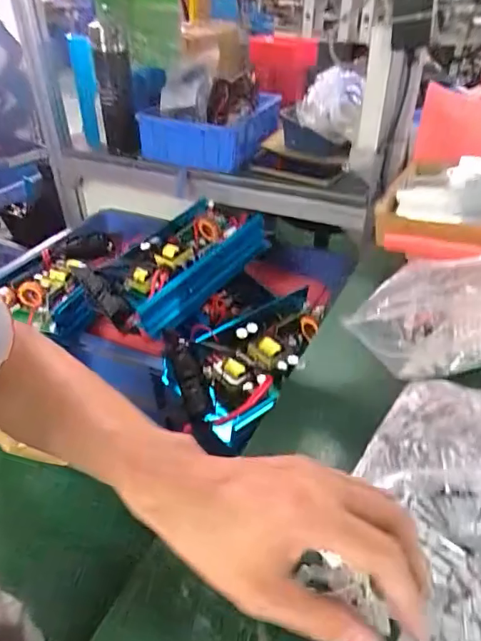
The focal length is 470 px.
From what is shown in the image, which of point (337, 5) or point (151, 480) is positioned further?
point (337, 5)

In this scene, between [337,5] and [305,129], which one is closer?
[305,129]

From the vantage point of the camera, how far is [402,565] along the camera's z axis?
223mm

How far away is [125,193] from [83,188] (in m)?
0.112

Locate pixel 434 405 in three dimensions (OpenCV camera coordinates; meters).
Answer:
(0.159, 0.070, 0.385)

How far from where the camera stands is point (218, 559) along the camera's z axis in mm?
236

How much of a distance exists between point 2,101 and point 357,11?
1761mm

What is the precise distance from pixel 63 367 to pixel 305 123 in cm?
75.3

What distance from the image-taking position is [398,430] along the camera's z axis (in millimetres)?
372

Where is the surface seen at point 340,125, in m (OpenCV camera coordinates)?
(0.187, -0.365, 0.877)

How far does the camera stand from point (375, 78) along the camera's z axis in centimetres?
81.4

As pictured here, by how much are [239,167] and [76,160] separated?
372mm

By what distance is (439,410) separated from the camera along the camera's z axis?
0.376m

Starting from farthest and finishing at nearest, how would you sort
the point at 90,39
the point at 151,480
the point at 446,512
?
the point at 90,39
the point at 446,512
the point at 151,480

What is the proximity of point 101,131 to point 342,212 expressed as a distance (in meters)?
0.516

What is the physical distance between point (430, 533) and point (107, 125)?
903mm

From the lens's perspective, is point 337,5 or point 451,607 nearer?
point 451,607

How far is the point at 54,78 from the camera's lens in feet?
2.994

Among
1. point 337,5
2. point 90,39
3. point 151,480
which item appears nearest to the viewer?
point 151,480

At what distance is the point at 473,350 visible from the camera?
44.1 cm

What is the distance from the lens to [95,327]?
0.711m

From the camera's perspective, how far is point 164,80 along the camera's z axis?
0.930m

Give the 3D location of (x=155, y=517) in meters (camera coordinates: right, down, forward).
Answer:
(-0.047, 0.108, 0.256)
